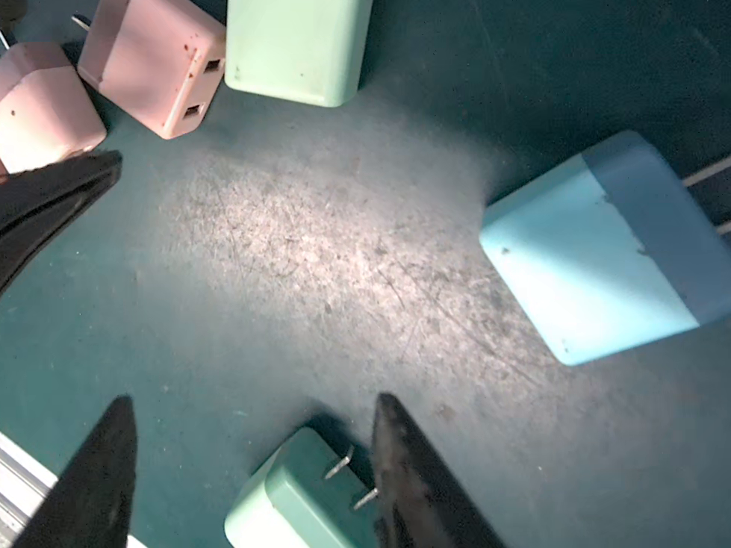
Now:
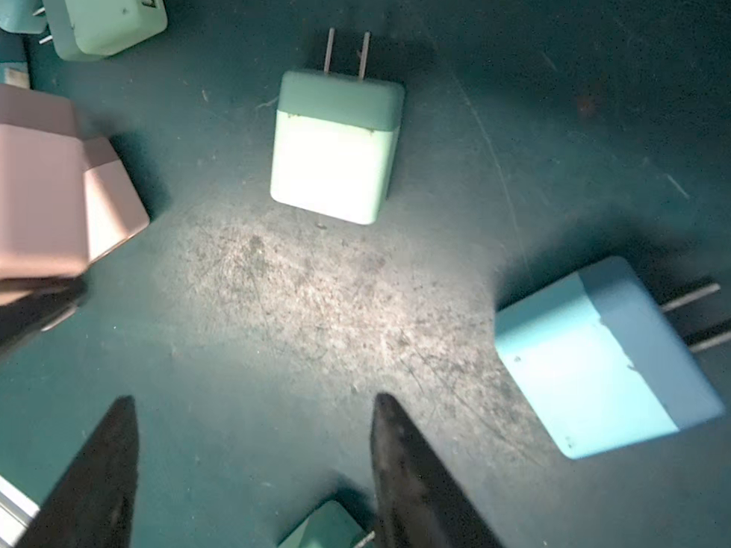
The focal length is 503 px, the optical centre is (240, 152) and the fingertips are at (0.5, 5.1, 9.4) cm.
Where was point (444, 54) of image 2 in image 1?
out of view
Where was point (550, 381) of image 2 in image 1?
[545, 276]
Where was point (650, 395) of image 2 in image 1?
[666, 286]
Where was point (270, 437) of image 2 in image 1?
[241, 363]
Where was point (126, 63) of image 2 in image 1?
out of view
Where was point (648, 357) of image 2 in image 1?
[665, 242]
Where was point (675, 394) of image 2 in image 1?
[696, 283]
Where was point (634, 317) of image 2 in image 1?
[648, 191]
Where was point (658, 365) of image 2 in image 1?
[677, 251]
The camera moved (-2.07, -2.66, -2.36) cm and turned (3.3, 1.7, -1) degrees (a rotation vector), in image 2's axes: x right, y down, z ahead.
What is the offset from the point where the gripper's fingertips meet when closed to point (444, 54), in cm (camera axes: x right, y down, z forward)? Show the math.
Match in image 1: out of view, so can't triangulate
Depth by eye ≈ 18.0 cm
Right of the camera ≈ 7.3 cm
Down from the camera ≈ -3.3 cm
From the fingertips = (right, down, depth) - fingertips = (7.3, -3.3, 18.0) - (0.5, 5.1, 9.4) = (6.8, -8.4, 8.6) cm
Between the fingers? no
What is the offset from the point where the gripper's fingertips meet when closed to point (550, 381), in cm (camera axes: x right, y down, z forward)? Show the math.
Match in image 1: (545, 276)
Lens distortion: small, but non-square pixels can throw off triangulation
Depth by eye ≈ 15.4 cm
Right of the camera ≈ 9.5 cm
Down from the camera ≈ 6.5 cm
From the fingertips = (right, down, depth) - fingertips = (9.5, 6.5, 15.4) - (0.5, 5.1, 9.4) = (9.0, 1.4, 6.0) cm
Between the fingers? no
